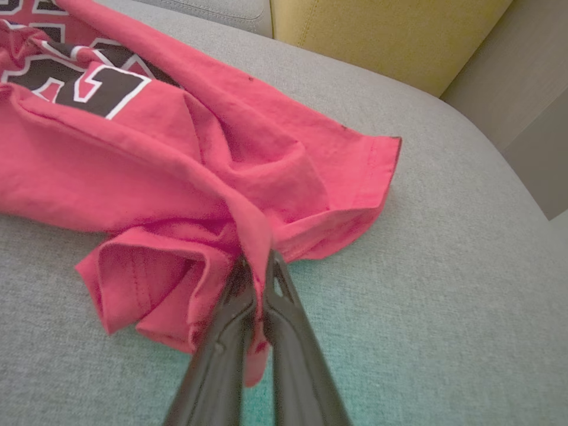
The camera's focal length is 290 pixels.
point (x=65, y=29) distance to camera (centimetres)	16.7
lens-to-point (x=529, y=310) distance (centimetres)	19.8
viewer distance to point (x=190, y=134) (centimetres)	14.7
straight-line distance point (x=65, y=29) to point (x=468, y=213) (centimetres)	30.8
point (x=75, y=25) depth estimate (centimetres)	16.9
